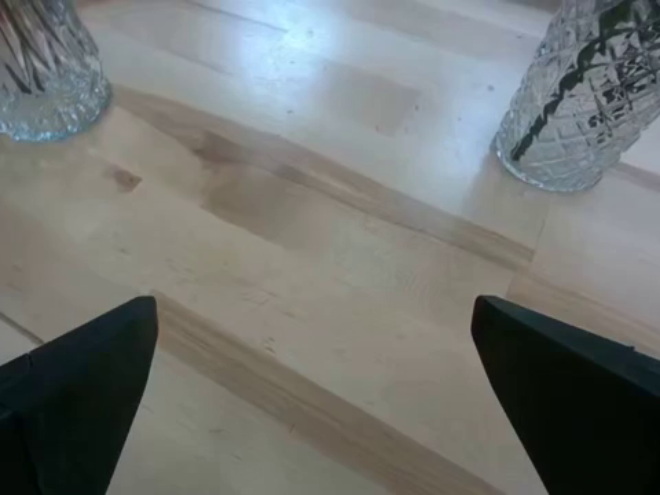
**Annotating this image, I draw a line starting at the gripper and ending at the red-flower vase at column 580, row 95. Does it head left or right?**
right

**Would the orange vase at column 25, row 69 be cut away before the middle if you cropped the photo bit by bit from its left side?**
yes

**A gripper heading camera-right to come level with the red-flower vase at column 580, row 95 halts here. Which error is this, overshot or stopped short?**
stopped short

